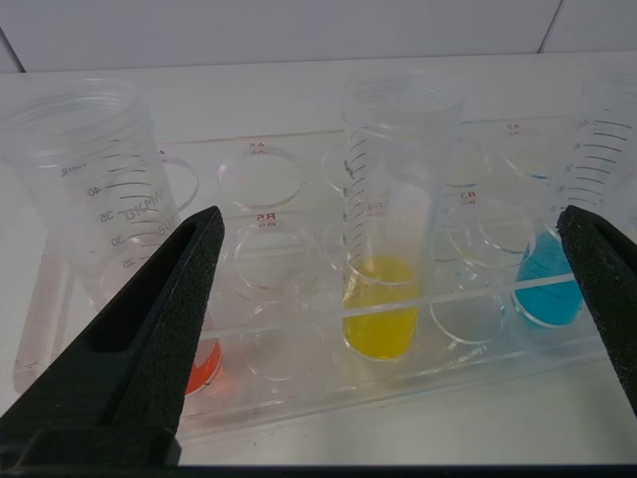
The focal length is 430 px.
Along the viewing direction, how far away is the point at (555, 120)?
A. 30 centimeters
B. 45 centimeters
A

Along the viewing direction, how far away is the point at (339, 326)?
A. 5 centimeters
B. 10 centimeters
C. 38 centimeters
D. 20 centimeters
D

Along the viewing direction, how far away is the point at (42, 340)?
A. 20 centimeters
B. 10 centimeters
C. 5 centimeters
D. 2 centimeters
A

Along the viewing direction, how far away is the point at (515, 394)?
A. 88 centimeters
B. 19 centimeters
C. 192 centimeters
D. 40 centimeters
B

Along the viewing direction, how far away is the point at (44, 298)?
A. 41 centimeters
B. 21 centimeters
B

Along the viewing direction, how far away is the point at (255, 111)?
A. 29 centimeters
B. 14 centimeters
A

